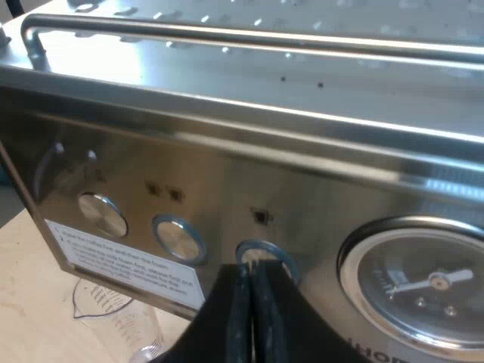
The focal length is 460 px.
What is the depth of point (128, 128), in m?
0.124
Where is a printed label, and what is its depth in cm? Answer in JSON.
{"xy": [172, 280], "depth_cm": 16.2}
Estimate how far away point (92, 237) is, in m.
0.169
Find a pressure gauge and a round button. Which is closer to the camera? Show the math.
Pressure gauge: pixel (412, 276), depth ≈ 11.0 cm
Round button: pixel (96, 207), depth ≈ 15.5 cm
Depths: 11.0 < 15.5
Closer to the camera: pressure gauge
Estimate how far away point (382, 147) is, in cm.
9.4
